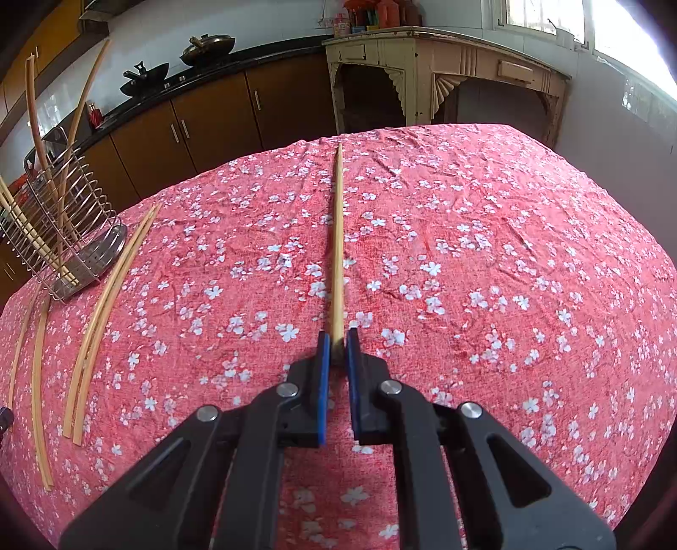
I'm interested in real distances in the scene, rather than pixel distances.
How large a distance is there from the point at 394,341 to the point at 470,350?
0.133 ft

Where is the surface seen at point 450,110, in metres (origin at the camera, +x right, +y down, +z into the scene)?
(0.681, -0.997, 1.227)

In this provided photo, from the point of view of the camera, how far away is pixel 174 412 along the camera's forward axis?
0.10m

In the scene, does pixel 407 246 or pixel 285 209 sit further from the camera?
pixel 285 209

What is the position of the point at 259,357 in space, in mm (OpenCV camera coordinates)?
(-40, 42, 126)

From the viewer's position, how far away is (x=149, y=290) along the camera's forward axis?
16.4 cm

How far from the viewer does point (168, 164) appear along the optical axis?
3.353ft

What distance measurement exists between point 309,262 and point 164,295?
0.11 metres

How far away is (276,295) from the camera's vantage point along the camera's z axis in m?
0.15

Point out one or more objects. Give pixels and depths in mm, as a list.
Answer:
- old cream side table [444,64]: 428 mm

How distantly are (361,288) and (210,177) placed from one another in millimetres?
239

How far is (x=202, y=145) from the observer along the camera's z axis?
1.04 metres

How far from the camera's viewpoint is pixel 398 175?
230mm

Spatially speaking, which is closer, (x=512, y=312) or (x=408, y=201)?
(x=512, y=312)

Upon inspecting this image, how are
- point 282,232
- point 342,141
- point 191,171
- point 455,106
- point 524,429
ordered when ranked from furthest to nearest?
point 455,106
point 191,171
point 342,141
point 282,232
point 524,429

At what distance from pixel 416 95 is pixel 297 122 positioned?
83.6 centimetres

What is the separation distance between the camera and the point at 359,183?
22.5 cm

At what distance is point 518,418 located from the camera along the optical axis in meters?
0.09
